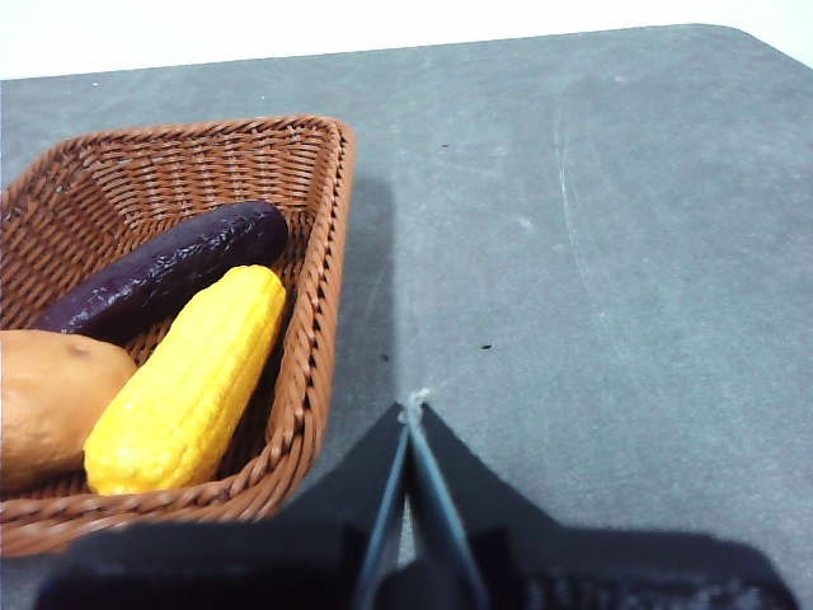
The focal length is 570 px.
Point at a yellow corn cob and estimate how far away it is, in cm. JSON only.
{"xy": [161, 435], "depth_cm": 19.7}
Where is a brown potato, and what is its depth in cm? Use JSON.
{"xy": [60, 378], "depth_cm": 20.8}
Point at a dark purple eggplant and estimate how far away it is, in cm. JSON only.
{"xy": [150, 282], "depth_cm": 28.4}
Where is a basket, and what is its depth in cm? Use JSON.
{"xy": [103, 191], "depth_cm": 37.3}
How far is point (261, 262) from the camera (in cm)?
32.3
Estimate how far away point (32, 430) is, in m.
0.200
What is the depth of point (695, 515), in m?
0.223
